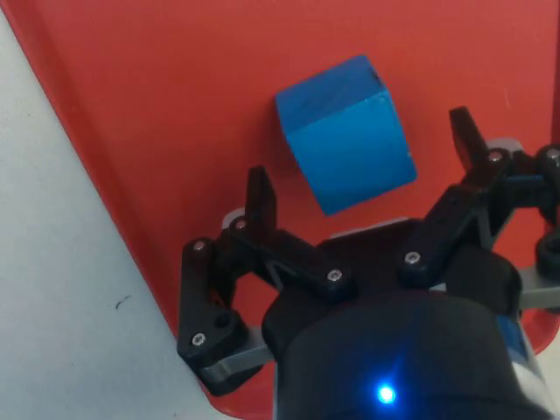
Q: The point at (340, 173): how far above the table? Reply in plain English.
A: Measured up from the table, the point at (340, 173) is at 50 mm.
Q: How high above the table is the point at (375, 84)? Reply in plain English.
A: Relative to the table, the height of the point at (375, 84) is 42 mm.
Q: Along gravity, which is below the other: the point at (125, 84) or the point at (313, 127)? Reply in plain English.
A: Of the point at (125, 84) and the point at (313, 127), the point at (125, 84) is lower.
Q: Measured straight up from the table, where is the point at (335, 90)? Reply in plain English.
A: The point at (335, 90) is 30 mm above the table.
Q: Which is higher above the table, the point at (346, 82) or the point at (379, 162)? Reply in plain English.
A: Of the point at (346, 82) and the point at (379, 162), the point at (379, 162) is higher.
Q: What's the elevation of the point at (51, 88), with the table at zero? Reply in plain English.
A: Relative to the table, the height of the point at (51, 88) is 15 mm.
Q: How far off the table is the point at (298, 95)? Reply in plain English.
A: Measured up from the table, the point at (298, 95) is at 17 mm.
